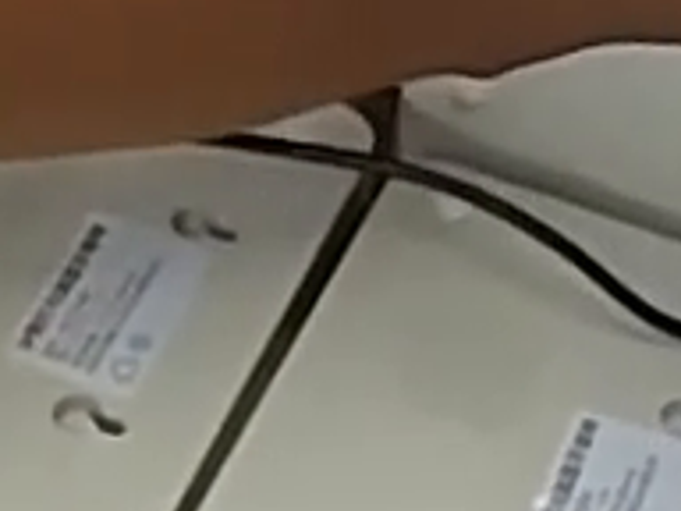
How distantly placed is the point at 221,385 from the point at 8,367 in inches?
1.62

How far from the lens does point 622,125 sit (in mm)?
458

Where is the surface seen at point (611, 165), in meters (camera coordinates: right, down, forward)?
(0.058, -0.019, 0.450)

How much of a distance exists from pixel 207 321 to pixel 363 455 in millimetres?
45

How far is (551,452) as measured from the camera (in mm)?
406

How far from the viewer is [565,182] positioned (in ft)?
1.46

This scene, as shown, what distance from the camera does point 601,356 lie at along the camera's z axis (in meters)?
0.42

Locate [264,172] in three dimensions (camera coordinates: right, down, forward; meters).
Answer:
(-0.015, -0.017, 0.431)

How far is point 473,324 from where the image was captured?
1.366 ft

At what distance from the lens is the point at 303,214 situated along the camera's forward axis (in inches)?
17.02

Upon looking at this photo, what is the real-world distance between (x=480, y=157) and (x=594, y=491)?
0.09m

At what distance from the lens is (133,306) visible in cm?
42.0

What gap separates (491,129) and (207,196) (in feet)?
0.21

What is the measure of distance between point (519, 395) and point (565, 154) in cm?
6.6

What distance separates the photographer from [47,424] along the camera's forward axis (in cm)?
40.4

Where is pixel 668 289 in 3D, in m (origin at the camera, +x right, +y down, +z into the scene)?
(0.066, 0.007, 0.423)

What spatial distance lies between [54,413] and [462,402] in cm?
7.8

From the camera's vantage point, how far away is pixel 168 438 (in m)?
0.40
